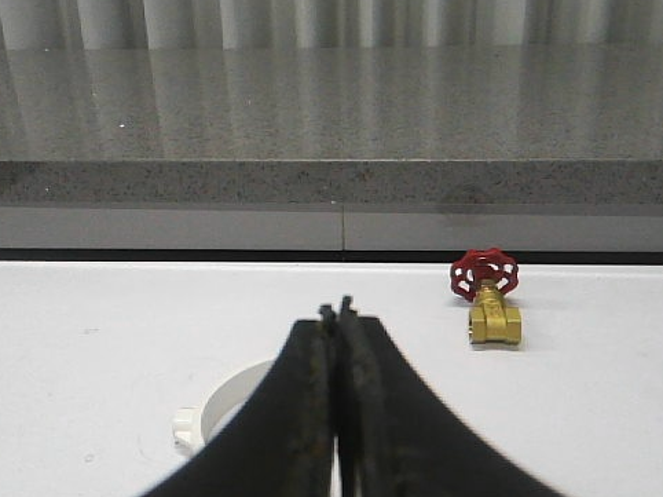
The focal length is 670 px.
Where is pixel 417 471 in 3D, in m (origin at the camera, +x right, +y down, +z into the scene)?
(0.009, 0.023, 0.073)

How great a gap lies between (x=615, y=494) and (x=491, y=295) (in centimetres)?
16.7

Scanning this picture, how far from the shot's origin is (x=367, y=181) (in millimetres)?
573

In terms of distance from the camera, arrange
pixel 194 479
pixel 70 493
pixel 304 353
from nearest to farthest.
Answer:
pixel 194 479, pixel 304 353, pixel 70 493

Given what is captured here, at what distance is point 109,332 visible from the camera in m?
0.516

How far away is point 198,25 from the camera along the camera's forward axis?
114.7 centimetres

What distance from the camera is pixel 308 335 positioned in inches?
4.65

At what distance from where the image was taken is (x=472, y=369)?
1.504 feet

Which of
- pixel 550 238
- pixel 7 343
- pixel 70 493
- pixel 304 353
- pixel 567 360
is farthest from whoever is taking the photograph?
pixel 550 238

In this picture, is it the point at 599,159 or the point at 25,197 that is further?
the point at 25,197

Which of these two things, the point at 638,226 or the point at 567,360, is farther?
the point at 638,226

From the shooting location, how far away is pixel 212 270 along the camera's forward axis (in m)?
0.603

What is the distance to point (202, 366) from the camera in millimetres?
473

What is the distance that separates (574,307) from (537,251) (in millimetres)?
83

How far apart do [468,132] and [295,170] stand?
175mm

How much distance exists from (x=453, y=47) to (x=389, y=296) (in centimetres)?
69.1

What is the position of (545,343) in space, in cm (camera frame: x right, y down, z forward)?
(15.1, 6.7, 48.4)

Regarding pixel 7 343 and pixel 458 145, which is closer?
pixel 7 343

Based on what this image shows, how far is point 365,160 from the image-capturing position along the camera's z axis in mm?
565

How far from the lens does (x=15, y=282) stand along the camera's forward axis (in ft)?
1.955

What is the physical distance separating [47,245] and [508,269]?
419 mm

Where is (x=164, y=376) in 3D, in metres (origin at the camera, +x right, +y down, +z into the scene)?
(-0.113, 0.086, 0.464)

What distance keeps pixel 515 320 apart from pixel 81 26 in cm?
97.5
